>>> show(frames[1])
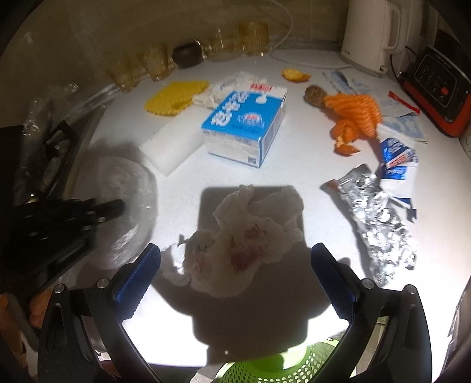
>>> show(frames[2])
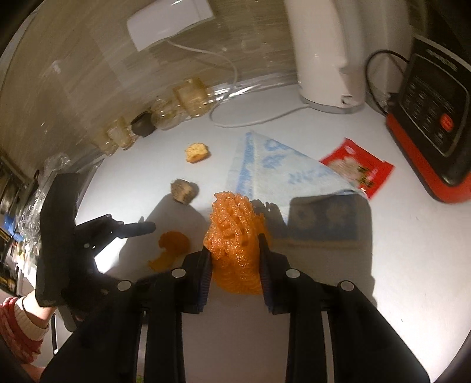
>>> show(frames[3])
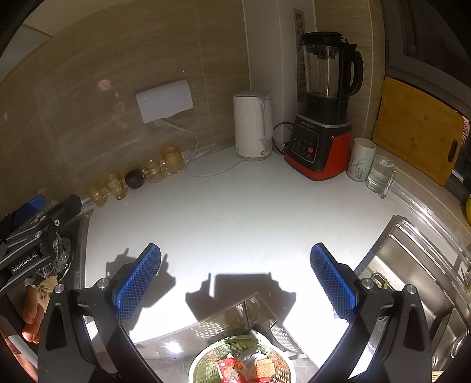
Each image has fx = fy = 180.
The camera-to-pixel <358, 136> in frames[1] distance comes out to 18.1 cm.
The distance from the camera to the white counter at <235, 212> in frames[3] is 49.3 cm.
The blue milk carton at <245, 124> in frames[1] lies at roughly 16.1 cm from the camera.
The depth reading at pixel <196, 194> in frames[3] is 56.6 cm.
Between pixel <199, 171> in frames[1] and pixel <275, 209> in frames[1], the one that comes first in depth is pixel <275, 209> in frames[1].
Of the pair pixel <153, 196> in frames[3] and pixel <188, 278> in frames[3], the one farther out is pixel <153, 196> in frames[3].
